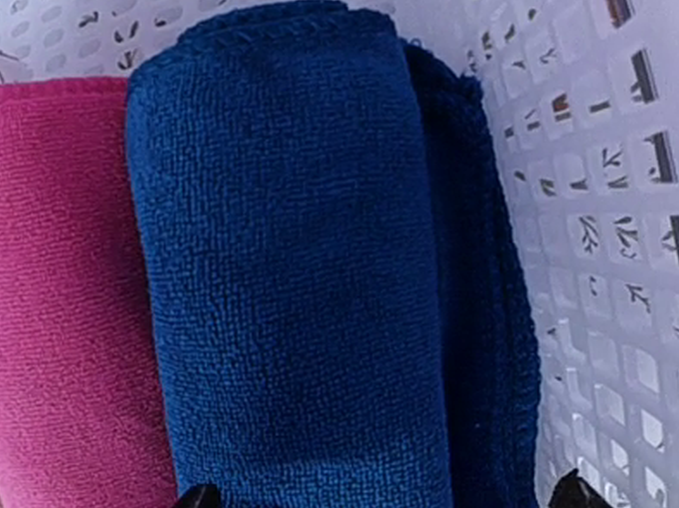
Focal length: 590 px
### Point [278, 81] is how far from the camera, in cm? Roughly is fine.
Approximately 10 centimetres.

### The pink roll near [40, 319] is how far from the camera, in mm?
Approximately 123 millimetres.

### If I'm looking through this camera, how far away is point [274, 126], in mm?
Approximately 104 millimetres.

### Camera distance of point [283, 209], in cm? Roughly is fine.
Approximately 10 centimetres.

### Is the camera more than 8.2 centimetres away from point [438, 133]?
Yes.

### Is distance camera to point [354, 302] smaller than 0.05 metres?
No.

